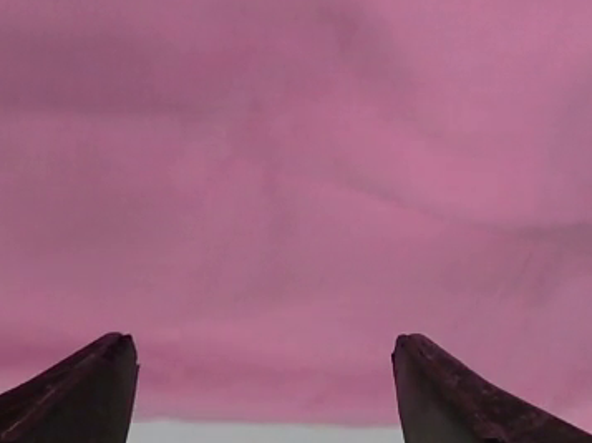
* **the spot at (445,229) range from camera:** 261 mm.
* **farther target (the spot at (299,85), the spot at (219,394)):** The spot at (219,394).
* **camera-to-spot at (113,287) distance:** 218 mm.
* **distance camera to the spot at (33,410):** 94 mm.
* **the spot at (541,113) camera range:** 249 mm.
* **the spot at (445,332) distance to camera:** 289 mm.
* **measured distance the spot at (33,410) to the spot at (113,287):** 126 mm.
